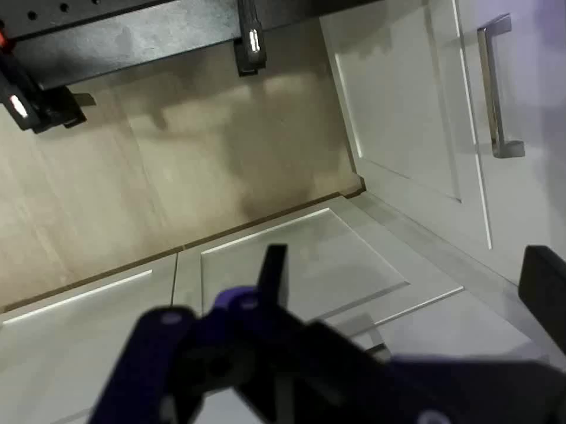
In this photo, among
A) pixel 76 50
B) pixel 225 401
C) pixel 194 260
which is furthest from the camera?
pixel 194 260

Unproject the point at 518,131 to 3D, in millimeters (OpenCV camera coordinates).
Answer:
(256, -89, 451)

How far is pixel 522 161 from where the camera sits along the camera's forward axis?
1.525ft

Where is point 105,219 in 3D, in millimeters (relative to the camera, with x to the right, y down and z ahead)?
(-449, 19, 1151)

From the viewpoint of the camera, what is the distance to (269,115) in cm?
113.7

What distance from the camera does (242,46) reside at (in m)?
0.445

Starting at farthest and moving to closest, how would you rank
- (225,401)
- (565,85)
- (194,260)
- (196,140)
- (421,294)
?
(196,140), (194,260), (421,294), (225,401), (565,85)

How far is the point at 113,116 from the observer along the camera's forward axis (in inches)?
42.63

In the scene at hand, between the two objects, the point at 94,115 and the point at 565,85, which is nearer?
the point at 565,85

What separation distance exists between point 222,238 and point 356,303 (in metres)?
0.533

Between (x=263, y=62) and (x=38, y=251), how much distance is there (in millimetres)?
954

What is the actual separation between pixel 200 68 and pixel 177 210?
367 mm

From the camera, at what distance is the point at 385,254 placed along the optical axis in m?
0.770

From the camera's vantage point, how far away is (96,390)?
0.648 m

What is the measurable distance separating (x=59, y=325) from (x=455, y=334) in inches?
30.25

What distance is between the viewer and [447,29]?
21.31 inches

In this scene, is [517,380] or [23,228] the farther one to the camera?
[23,228]

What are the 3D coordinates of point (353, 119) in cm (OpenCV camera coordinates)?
(18.0, -23.6, 109.3)

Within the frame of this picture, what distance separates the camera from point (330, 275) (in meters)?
0.757

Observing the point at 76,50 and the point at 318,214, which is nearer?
the point at 76,50

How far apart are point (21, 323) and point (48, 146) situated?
40.6cm

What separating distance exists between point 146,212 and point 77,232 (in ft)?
0.572

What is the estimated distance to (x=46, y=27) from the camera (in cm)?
38.5
